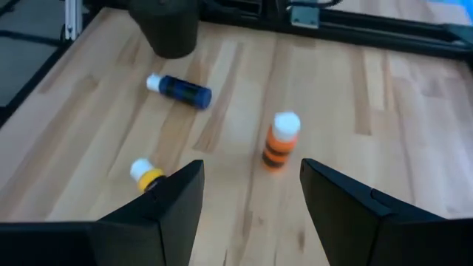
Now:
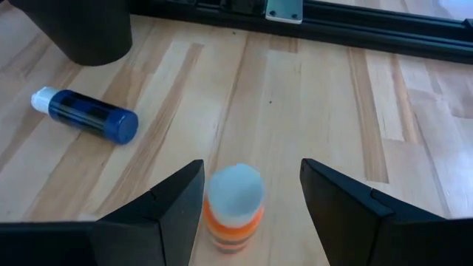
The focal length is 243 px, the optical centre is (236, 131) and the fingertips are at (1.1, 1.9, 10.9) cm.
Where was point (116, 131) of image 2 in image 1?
[202, 101]
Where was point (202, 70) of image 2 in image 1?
[247, 62]
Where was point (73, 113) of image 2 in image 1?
[175, 90]
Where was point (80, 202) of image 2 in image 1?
[183, 143]
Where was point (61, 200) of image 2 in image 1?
[171, 142]
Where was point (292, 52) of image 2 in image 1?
[310, 49]
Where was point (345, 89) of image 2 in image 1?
[347, 76]
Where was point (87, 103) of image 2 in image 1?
[183, 84]
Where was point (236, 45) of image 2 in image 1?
[270, 43]
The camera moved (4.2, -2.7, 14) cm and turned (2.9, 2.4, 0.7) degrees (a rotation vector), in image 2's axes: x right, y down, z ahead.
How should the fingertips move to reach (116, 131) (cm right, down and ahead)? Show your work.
Same point in image 1: (202, 101)
Lens distortion: small
With the camera's turn undone = (202, 101) rotated by (-2.9, -2.4, -0.7) degrees = (191, 114)
Disparity in x = 191 - 116 = 75 px
Pixels from centre = 191 - 236 = -45 px
Depth = (focal length · move right - pixels from centre · move ahead) / disparity = (243 · 4.2 - (-45) · 14) / 75 = (1020.6 - (-630)) / 75 = 1650.6 / 75 = 22.0 cm
Right of the camera = (x - centre x) · depth / focal length = (116 - 236) · 22.0 / 243 = -10.9 cm
Down from the camera = (y - centre y) · depth / focal length = (131 - 131) · 22.0 / 243 = 0.0 cm
Offset = (right, down, depth) - fingertips = (-10.9, 0.0, 22.0) - (1.1, 1.9, 10.9) = (-12.0, -1.9, 11.1) cm
Between the fingers? no
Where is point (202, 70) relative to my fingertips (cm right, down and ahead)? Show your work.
Same point in image 1: (247, 62)
Lens distortion: small
With the camera's turn undone = (247, 62) rotated by (-2.9, -2.4, -0.7) degrees = (236, 75)
Disparity in x = 236 - 202 = 34 px
Pixels from centre = 236 - 236 = 0 px
Depth = (focal length · move right - pixels from centre · move ahead) / disparity = (243 · 4.2 - 0 · 14) / 34 = (1020.6 - 0) / 34 = 1020.6 / 34 = 30.0 cm
Right of the camera = (x - centre x) · depth / focal length = (202 - 236) · 30.0 / 243 = -4.2 cm
Down from the camera = (y - centre y) · depth / focal length = (70 - 131) · 30.0 / 243 = -7.5 cm
Offset = (right, down, depth) - fingertips = (-4.2, -7.5, 30.0) - (1.1, 1.9, 10.9) = (-5.3, -9.4, 19.1) cm
Between the fingers? no
